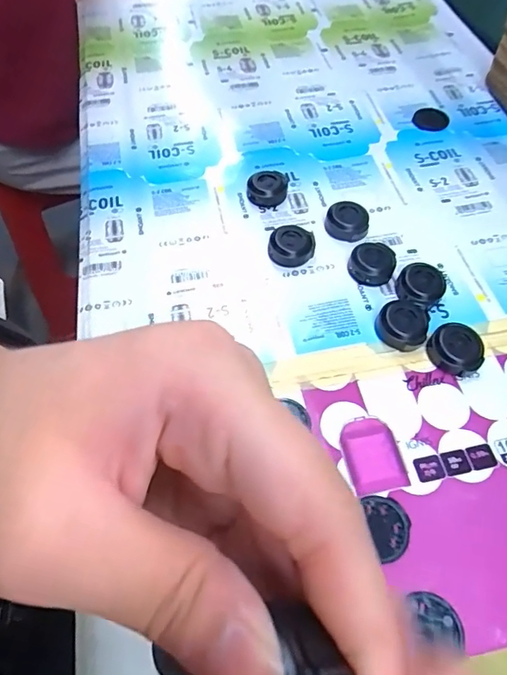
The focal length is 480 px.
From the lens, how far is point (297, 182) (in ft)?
1.19

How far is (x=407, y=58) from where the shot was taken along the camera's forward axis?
451 mm

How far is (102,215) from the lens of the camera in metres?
0.35

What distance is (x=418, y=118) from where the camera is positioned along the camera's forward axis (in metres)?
0.40

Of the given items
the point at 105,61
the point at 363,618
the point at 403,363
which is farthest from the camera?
the point at 105,61

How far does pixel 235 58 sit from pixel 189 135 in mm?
131

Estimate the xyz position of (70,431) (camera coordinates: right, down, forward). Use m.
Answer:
(-0.032, 0.016, 0.085)

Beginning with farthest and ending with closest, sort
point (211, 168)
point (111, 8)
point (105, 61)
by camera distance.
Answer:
point (111, 8) → point (105, 61) → point (211, 168)

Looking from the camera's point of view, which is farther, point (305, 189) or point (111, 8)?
point (111, 8)

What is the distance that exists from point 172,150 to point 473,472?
1.046ft

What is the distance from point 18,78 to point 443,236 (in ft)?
1.90

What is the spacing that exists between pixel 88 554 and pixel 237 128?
0.39 metres

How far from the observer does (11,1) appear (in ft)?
1.73

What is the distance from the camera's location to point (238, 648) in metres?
0.08

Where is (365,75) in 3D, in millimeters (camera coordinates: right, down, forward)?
(106, -249, 437)

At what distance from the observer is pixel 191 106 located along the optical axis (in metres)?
0.42

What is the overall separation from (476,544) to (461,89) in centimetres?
38.5

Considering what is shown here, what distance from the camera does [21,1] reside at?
0.53 meters

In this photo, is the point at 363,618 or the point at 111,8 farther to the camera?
the point at 111,8

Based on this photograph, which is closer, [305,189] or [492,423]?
[492,423]

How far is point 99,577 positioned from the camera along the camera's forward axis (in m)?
0.08

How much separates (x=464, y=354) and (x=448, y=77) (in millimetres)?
303

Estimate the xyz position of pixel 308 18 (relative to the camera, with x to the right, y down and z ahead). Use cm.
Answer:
(5.9, -34.4, 49.2)
